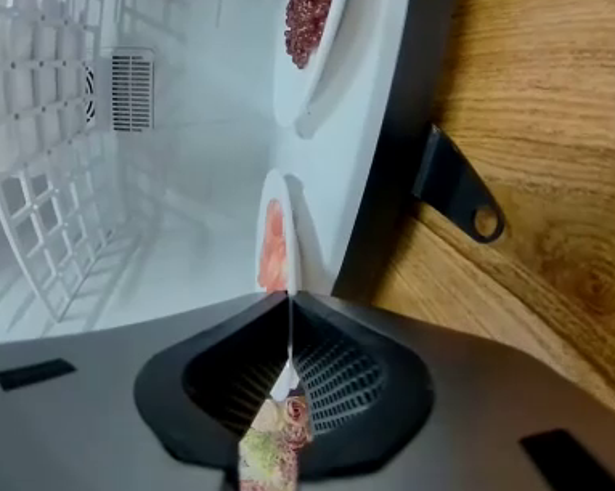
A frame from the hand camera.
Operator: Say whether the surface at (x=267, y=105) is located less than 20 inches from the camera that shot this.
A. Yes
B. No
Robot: A
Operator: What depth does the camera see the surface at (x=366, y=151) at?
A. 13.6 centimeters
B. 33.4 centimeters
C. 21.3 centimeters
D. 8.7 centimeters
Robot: D
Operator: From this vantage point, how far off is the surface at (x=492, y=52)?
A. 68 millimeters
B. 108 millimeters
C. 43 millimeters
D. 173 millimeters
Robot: A
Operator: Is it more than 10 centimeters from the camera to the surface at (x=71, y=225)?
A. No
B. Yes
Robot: B
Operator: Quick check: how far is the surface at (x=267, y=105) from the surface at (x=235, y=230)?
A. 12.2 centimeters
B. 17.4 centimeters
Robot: B
